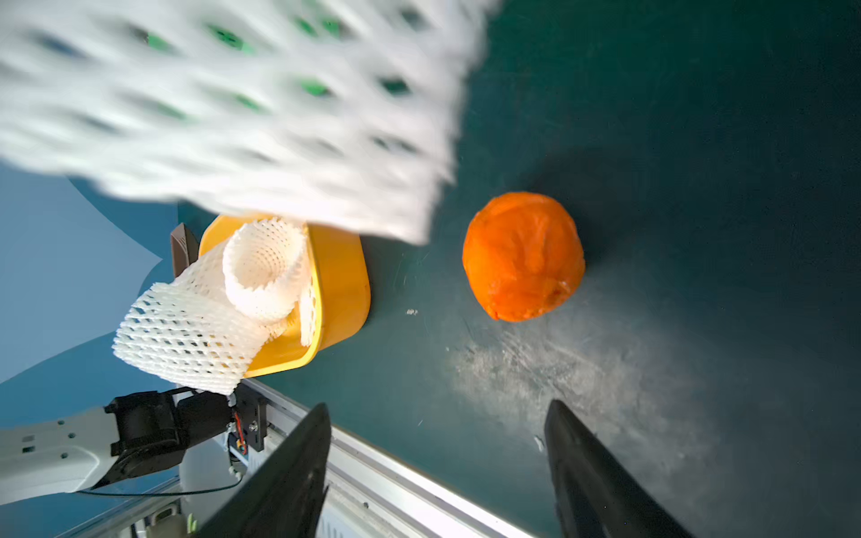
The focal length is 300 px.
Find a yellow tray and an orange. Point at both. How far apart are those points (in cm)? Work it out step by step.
Yellow tray: pixel (339, 271), depth ≈ 25.5 cm
Orange: pixel (524, 264), depth ≈ 14.7 cm
Offset in the image plane ≈ 12.4 cm
Depth offset = 25.5 − 14.7 = 10.8 cm
Straight-line distance = √(offset in the image plane² + depth offset²) = √(12.4² + 10.8²) = 16.4 cm
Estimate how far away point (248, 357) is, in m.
0.278
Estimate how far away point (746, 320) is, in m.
0.141
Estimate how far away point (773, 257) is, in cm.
13.6
